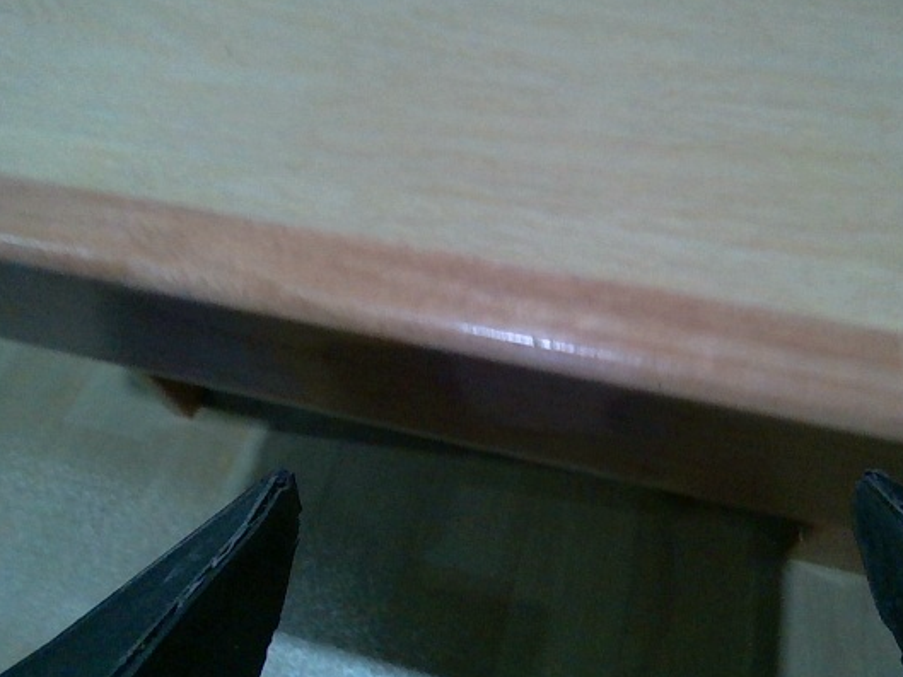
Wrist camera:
1. How far into the scene is the pale wooden board at pixel x=516, y=147, counting from the camera?
(A) 18.1 centimetres (B) 25.6 centimetres
(A)
2. Is the pale wooden board at pixel x=516, y=147 left or right of the gripper, and by how much?
0.8 centimetres to the left.
3. Where is the pale wooden board at pixel x=516, y=147 vertically relative to where my hand is pointing, in the wrist camera image?
(A) 2.4 centimetres up (B) 2.4 centimetres down
(A)
